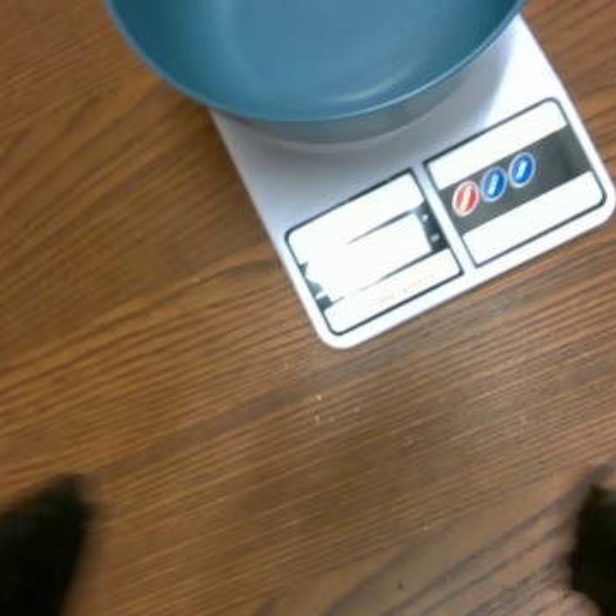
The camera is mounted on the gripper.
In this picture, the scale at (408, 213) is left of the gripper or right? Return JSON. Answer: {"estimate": "right"}
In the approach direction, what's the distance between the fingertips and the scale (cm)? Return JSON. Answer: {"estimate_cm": 18}
